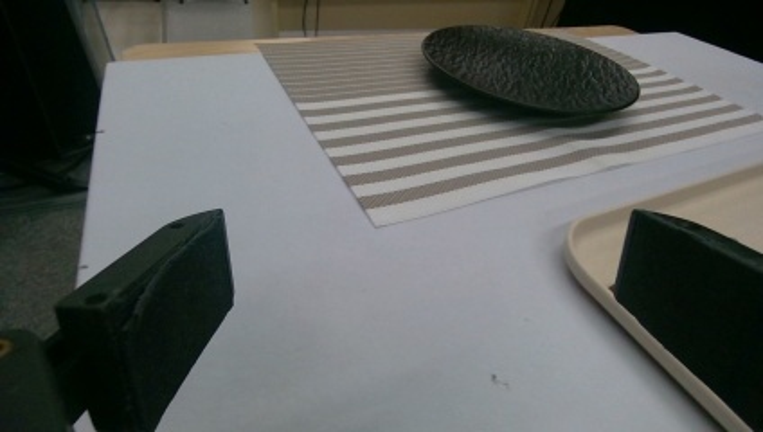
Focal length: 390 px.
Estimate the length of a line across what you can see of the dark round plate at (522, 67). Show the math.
Real span: about 20.3 cm
Opposite edges: (424, 43), (637, 96)
Apparent span = sqrt((637 - 424)^2 + (96 - 43)^2) = 219 px
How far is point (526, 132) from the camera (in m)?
0.319
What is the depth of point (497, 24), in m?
1.873
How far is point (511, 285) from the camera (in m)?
0.197
